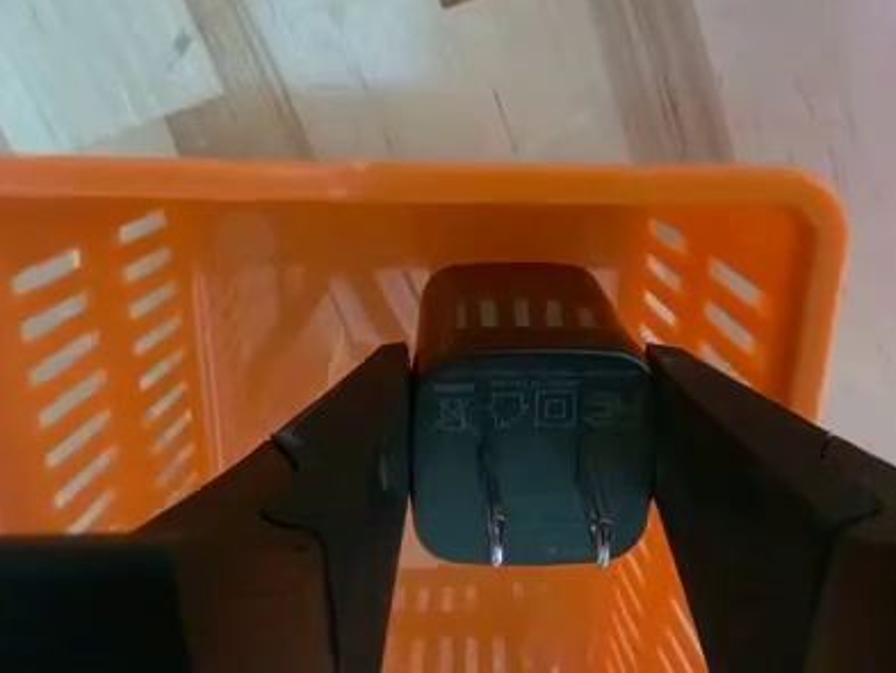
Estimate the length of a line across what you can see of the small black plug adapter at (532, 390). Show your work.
Physical span ≈ 4.6 cm
Opposite edges: (532, 263), (532, 564)
Apparent span = 564 - 263 = 301 px
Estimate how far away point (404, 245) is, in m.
0.143
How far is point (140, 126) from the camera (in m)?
0.140
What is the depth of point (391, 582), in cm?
8.5
